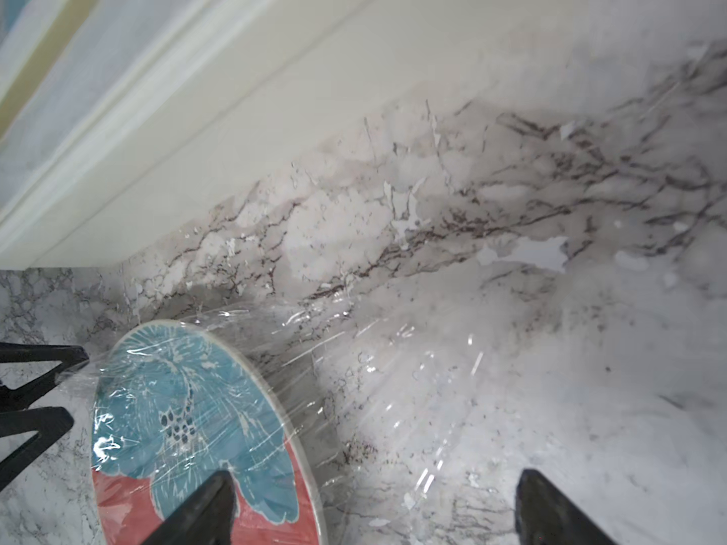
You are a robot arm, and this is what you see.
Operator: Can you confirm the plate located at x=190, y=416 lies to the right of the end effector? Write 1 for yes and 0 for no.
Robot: 0
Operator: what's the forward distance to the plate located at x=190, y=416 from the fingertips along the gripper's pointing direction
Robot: 10.2 centimetres
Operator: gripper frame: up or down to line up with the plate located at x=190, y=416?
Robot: down
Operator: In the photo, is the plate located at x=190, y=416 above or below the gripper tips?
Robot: above
